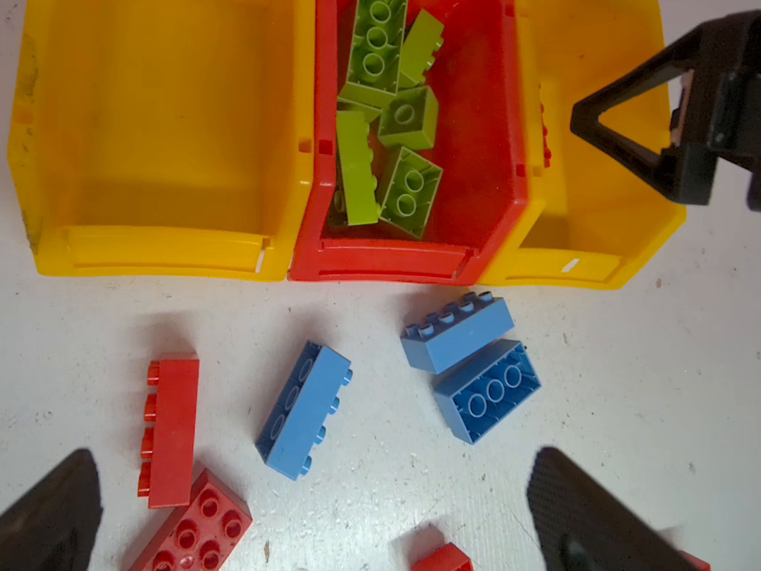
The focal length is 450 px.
Question: Between the blue lego near column 322, row 370 and the red lego near column 181, row 560, which object is the closer one to the gripper's fingertips?
Answer: The blue lego

Question: Which horizontal direction in the frame should the gripper slide to get away from the small green lego near column 406, row 128?
Answer: Left

Question: With the blue lego near column 322, row 370 as the fixed target, is the small green lego near column 406, row 128 moved down or up in the image?
Answer: Down

